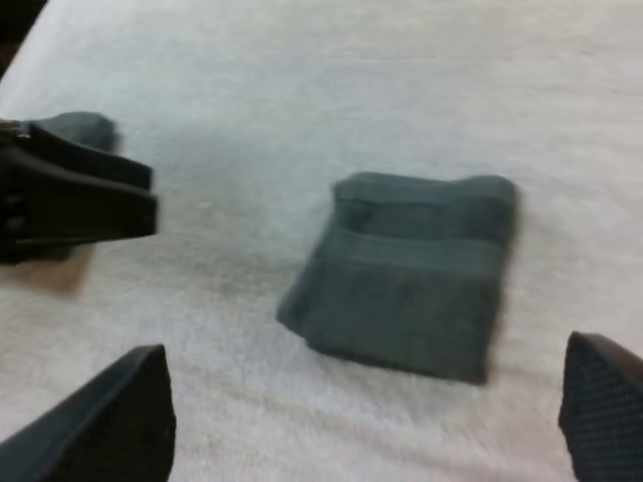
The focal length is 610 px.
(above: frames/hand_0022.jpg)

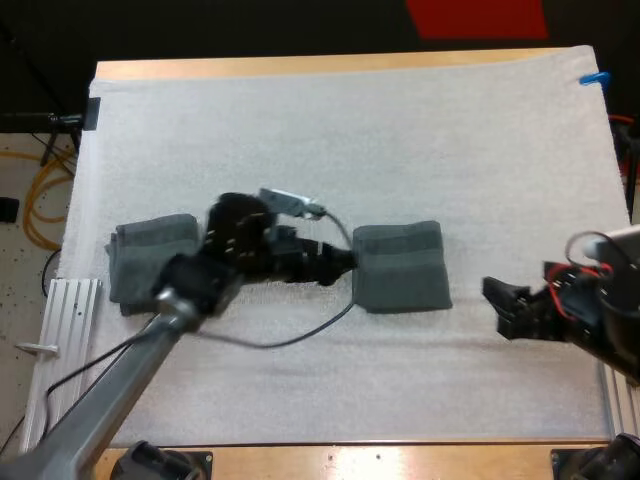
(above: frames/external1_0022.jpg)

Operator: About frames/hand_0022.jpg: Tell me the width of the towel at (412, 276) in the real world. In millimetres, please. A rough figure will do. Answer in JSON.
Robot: {"answer_mm": 146}
